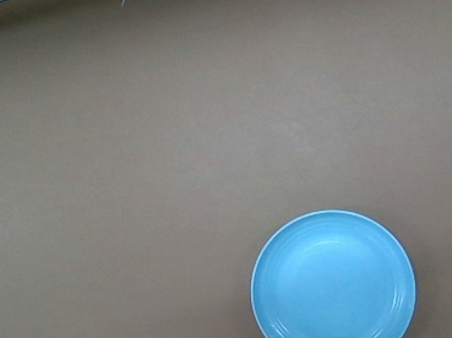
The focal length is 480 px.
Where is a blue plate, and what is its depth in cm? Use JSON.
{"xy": [333, 274], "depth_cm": 58.8}
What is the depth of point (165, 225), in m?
0.601
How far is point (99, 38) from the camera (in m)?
0.599
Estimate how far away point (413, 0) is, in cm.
58.2
